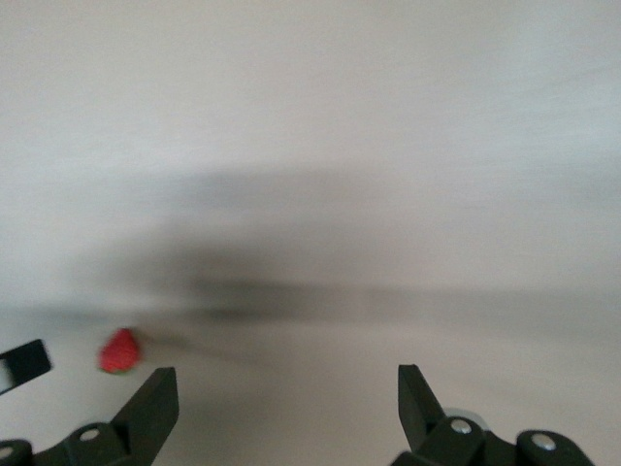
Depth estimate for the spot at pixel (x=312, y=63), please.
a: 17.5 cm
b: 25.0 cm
b

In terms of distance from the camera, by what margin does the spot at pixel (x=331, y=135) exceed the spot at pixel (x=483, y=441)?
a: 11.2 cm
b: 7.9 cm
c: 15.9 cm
c

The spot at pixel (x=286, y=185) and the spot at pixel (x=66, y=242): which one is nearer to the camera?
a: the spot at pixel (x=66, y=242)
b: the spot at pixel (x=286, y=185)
b

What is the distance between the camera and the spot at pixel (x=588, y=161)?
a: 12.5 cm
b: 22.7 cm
b

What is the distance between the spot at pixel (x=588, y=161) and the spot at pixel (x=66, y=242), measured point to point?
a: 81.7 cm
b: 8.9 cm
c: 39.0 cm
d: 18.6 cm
c

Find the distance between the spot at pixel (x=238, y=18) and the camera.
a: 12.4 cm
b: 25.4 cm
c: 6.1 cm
b

